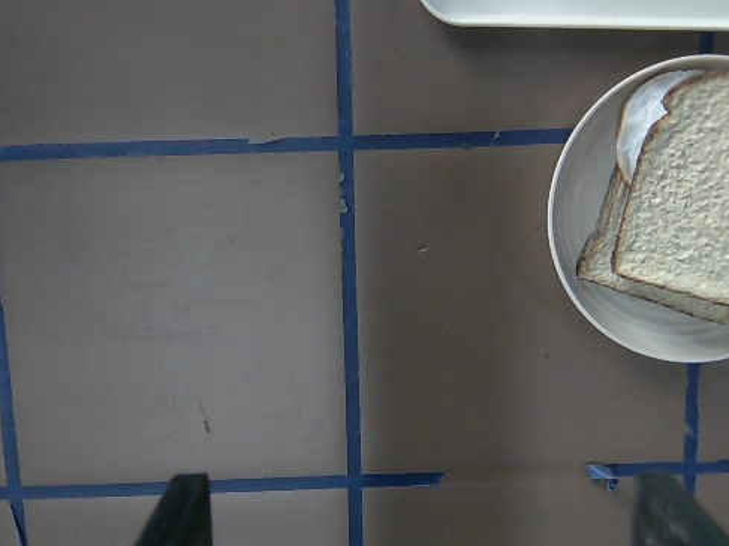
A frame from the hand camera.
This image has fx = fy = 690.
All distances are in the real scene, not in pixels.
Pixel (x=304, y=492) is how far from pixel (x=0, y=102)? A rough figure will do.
About 34 centimetres

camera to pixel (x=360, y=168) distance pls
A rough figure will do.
About 46 centimetres

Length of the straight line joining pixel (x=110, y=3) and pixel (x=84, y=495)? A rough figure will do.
About 34 centimetres

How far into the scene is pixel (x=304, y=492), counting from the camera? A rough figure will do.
About 50 centimetres

